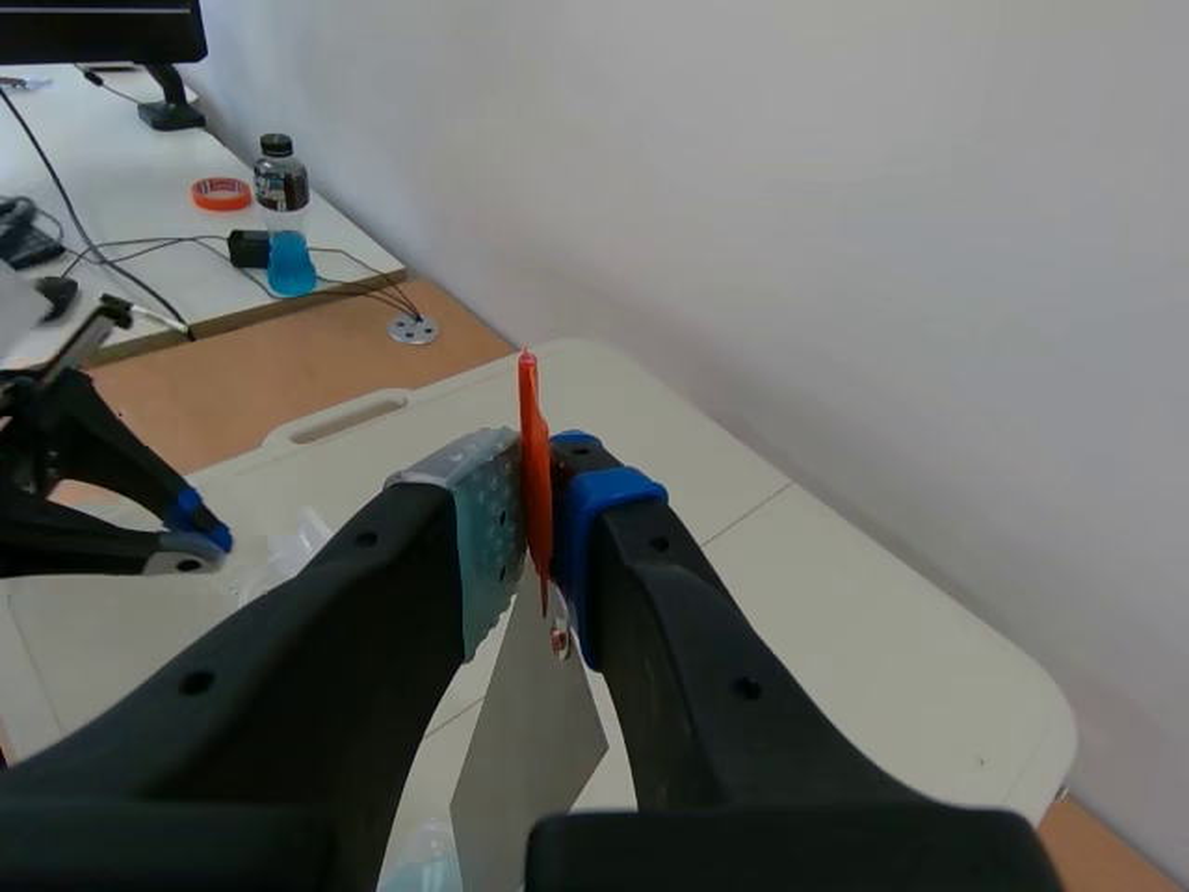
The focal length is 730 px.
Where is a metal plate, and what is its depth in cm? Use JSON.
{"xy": [405, 329], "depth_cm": 107.7}
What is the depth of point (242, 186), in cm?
127.9
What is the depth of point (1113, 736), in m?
0.64
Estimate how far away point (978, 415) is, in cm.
61.3
